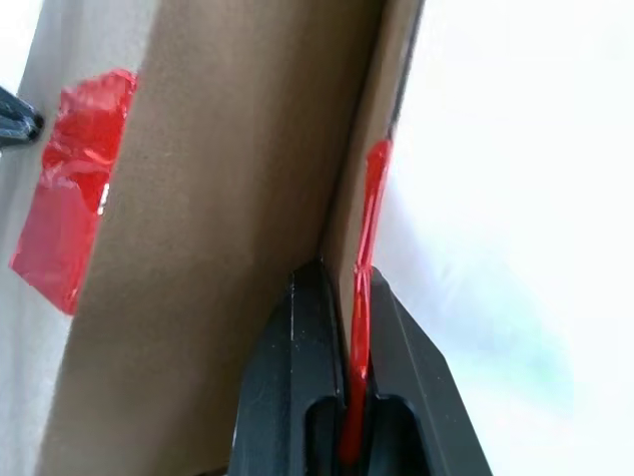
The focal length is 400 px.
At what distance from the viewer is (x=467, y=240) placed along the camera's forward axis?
122 millimetres

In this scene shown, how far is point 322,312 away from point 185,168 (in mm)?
36

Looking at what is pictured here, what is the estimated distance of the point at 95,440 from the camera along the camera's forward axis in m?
0.073

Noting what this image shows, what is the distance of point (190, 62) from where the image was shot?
6.8 cm

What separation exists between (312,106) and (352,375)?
0.191 ft

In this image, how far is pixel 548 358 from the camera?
10.9 cm

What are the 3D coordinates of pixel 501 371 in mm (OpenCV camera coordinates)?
(52, 38, 112)

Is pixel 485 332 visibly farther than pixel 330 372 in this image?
Yes

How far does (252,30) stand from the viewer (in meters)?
0.073

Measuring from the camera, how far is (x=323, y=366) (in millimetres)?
62

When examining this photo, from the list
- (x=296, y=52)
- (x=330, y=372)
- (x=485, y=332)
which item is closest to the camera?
(x=330, y=372)

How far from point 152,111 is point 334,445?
0.201 ft

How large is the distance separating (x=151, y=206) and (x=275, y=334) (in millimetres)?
31

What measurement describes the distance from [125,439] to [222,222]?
4.7 cm

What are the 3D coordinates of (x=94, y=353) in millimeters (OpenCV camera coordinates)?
(-40, 21, 69)

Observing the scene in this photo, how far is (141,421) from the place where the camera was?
3.08 inches

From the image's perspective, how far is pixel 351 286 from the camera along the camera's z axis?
0.068 meters

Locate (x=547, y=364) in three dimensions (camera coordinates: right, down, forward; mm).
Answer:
(64, 35, 109)

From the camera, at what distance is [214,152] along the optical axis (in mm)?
74

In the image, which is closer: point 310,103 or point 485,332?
point 310,103

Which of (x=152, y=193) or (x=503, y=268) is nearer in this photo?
(x=152, y=193)

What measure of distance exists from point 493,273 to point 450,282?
0.013m

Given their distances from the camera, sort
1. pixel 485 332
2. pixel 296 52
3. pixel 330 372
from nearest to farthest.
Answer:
1. pixel 330 372
2. pixel 296 52
3. pixel 485 332
